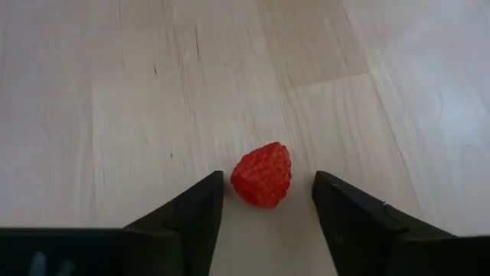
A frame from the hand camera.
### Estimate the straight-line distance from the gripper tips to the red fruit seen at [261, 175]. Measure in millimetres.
18 mm

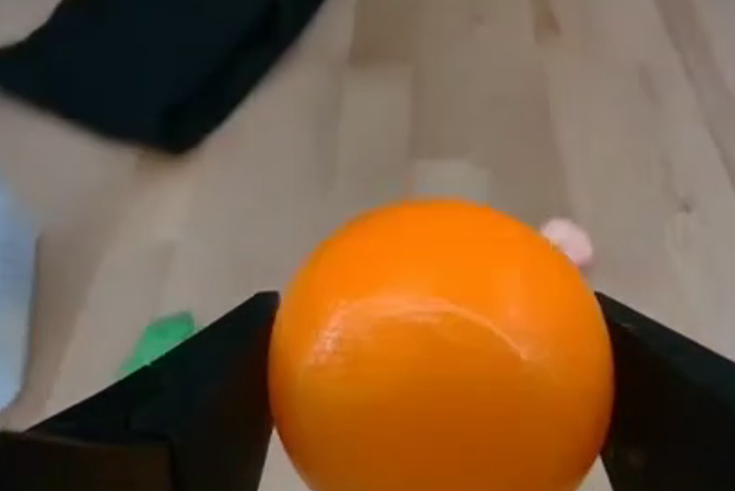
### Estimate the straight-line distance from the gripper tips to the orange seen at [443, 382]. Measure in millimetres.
35 mm

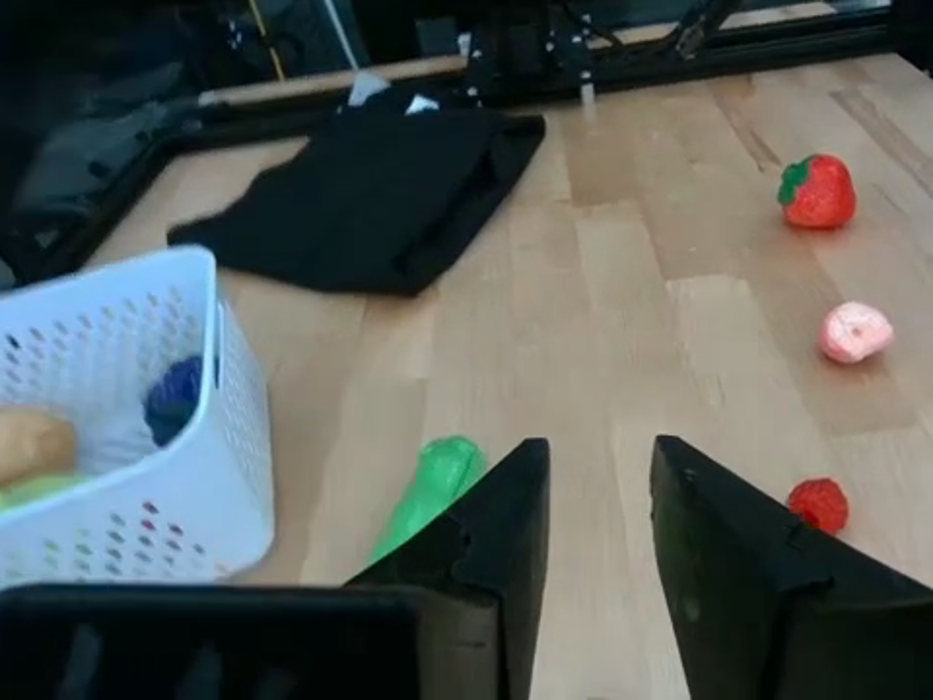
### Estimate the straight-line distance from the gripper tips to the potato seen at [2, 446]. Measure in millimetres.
330 mm

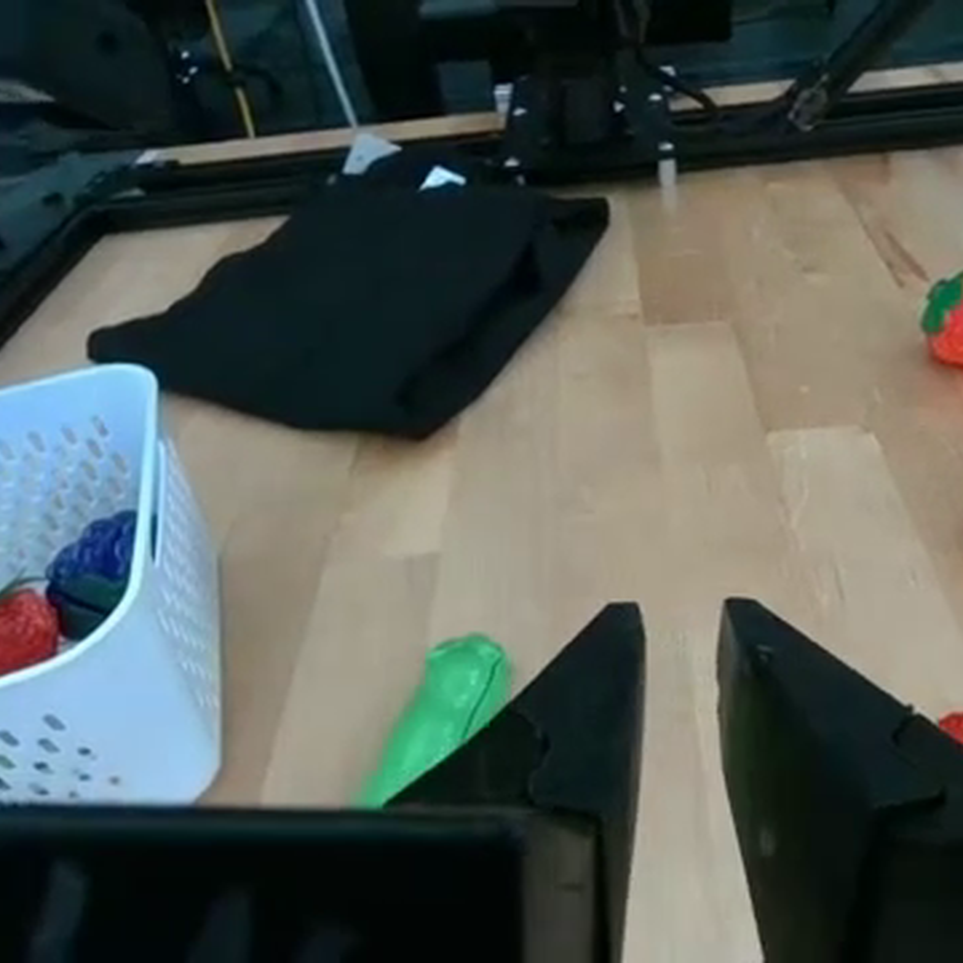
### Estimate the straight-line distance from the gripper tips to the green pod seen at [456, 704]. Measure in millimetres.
166 mm

